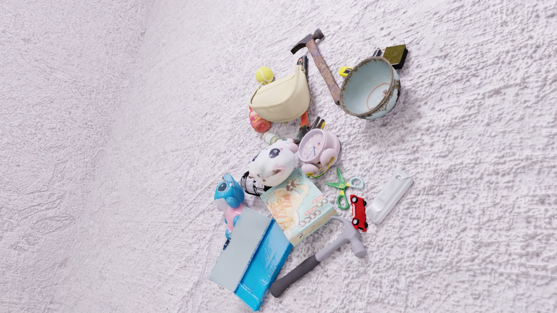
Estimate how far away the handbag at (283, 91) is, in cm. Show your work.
Edge pixels: (249, 100), (310, 100)
True span across the line of sight ≈ 19.4 cm
Apparent span = 310 - 249 = 61 px
Focal length ≈ 400 px
Depth = focal length * true span / apparent span = 400 * 19.4 / 61 = 127.2 cm
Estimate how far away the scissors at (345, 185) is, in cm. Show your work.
Edge pixels: (360, 177), (338, 207)
True span across the line of sight ≈ 9.5 cm
Apparent span = sqrt((360 - 338)^2 + (207 - 177)^2) = 37 px
Depth = focal length * true span / apparent span = 400 * 9.5 / 37 = 102.7 cm
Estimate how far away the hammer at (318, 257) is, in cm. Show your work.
Edge pixels: (270, 291), (364, 246)
True span across the line of sight ≈ 26.3 cm
Apparent span = sqrt((364 - 270)^2 + (291 - 246)^2) = 104 px
Depth = focal length * true span / apparent span = 400 * 26.3 / 104 = 101.2 cm
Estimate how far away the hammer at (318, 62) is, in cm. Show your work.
Edge pixels: (291, 49), (339, 105)
True span across the line of sight ≈ 22.8 cm
Apparent span = sqrt((339 - 291)^2 + (105 - 49)^2) = 74 px
Depth = focal length * true span / apparent span = 400 * 22.8 / 74 = 123.2 cm
